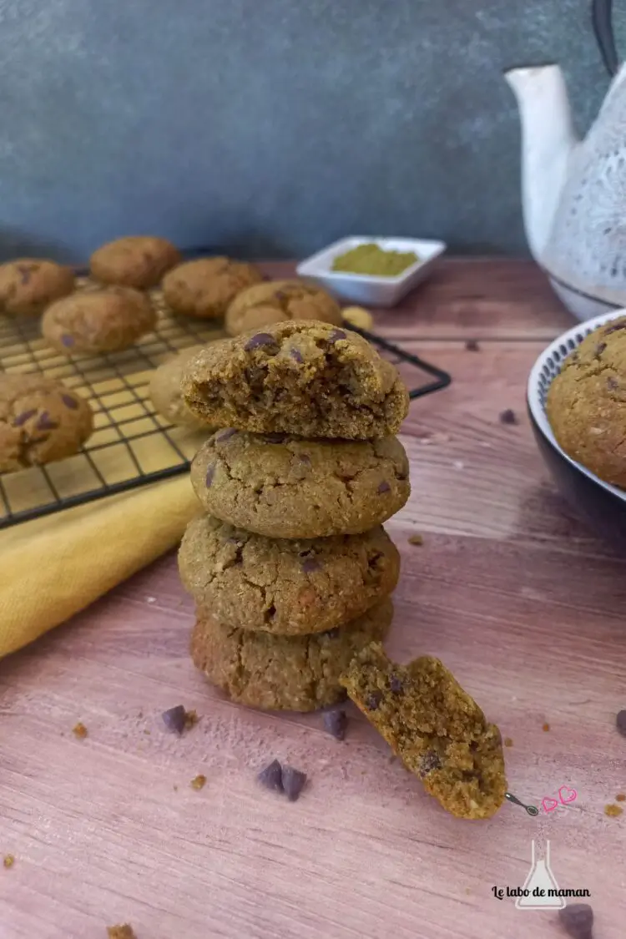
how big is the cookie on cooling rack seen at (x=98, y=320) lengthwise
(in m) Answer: Approximately 0.057 m.
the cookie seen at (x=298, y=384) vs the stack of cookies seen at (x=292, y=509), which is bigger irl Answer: It's the stack of cookies.
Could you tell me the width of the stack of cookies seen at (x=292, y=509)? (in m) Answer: My estimate is 0.056 m.
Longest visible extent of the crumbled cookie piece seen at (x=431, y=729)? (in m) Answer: Roughly 0.061 m at its longest.
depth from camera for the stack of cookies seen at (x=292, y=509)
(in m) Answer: Approximately 0.286 m.
